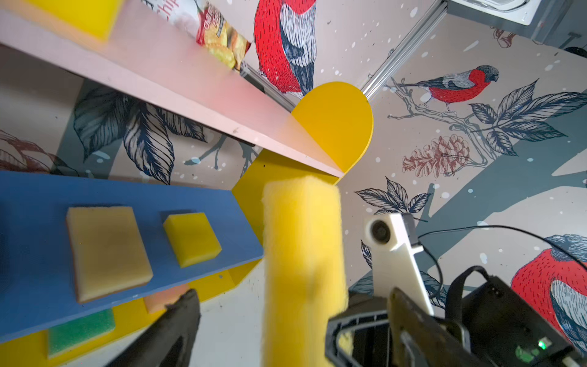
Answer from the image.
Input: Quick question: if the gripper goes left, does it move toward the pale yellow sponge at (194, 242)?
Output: Yes.
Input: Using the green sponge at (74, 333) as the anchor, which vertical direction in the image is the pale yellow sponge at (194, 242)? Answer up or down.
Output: Up.
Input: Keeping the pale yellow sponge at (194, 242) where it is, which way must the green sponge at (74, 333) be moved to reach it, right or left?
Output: Right.
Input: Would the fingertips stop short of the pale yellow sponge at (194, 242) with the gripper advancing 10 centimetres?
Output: Yes.
